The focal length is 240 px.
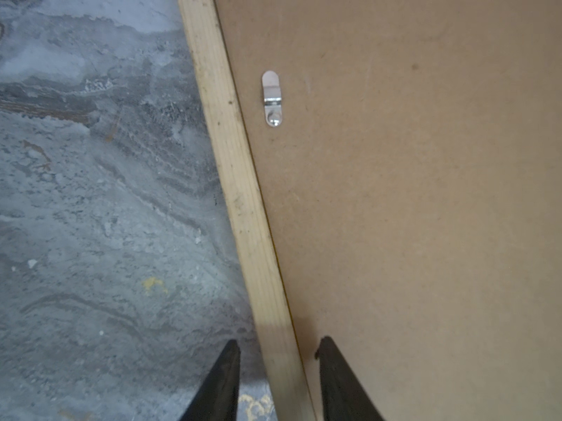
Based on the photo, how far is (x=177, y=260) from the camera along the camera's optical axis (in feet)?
0.362

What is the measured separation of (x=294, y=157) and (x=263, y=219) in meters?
0.032

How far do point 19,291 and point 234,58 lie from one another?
0.136 m

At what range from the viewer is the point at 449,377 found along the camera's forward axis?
0.110 m

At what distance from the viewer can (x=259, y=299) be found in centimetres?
9.6

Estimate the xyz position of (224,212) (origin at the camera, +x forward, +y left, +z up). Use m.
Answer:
(0.114, 0.027, -0.001)

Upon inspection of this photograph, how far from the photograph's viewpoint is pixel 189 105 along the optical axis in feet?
0.381

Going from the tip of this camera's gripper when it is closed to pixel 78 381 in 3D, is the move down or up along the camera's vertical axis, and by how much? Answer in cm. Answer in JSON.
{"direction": "down", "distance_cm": 1.8}

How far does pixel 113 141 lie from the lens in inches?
4.36

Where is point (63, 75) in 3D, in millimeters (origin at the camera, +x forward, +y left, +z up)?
(110, 101, 59)

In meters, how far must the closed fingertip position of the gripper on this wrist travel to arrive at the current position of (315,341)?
0.021

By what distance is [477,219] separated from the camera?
11.7 cm

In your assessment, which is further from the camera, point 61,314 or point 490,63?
point 490,63

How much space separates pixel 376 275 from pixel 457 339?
0.161 feet

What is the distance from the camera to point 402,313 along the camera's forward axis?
110 millimetres

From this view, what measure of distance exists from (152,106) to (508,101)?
17.8cm

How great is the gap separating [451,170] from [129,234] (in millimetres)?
157

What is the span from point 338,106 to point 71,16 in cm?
13.2

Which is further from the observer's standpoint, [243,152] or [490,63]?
[490,63]

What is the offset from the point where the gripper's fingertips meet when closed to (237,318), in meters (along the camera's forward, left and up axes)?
(0.018, 0.019, 0.005)

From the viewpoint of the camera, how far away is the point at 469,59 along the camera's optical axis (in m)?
0.123

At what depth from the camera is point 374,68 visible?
0.117 meters

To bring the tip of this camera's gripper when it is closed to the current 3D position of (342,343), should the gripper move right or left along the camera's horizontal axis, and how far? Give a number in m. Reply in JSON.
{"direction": "right", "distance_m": 0.029}

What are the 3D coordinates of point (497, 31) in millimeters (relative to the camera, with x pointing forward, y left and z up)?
(125, -112, 87)
